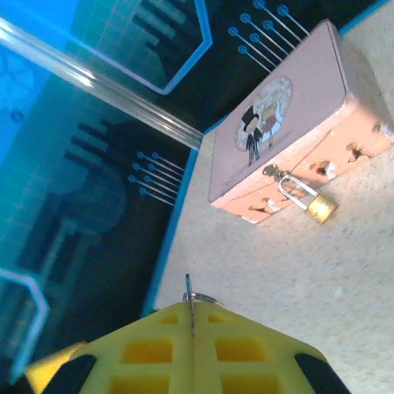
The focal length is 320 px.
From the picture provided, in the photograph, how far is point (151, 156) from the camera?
34.33 inches

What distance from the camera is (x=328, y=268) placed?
1.186 feet

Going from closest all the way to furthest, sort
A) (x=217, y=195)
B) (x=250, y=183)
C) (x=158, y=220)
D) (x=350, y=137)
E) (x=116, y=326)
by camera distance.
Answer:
(x=350, y=137) < (x=250, y=183) < (x=217, y=195) < (x=116, y=326) < (x=158, y=220)

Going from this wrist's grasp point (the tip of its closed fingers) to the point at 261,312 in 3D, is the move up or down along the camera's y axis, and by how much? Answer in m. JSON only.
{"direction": "down", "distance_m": 0.116}

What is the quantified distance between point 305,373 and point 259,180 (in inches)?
14.76

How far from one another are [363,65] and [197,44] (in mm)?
362

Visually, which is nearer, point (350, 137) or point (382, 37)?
point (350, 137)

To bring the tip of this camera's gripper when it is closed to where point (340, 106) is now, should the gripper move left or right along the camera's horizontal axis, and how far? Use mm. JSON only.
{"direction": "right", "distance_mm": 145}

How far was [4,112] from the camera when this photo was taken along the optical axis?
27.79 inches

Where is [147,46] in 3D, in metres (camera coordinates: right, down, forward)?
(-0.108, -0.332, 0.705)

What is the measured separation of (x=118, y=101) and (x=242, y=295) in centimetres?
61.1

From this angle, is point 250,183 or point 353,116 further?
point 250,183

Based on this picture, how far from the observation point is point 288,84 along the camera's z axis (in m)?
0.433

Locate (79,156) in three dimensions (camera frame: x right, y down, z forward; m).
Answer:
(-0.285, -0.096, 0.769)

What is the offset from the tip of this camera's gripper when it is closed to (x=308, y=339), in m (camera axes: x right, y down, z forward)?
(0.120, 0.117, 0.251)

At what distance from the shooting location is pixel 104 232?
758mm

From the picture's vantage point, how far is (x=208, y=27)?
2.059 feet

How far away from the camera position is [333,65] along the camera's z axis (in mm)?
364

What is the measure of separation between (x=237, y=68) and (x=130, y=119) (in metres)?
0.320

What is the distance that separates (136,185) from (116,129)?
0.157m

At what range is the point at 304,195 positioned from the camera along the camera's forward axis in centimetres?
44.1

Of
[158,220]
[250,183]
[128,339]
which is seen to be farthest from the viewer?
[158,220]

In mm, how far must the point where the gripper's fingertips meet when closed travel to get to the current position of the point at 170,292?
593

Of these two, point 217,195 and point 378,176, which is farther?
point 217,195

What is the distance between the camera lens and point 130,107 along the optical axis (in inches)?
33.71

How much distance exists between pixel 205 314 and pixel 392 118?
386mm

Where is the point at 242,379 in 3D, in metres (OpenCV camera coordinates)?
(0.008, 0.034, 0.059)
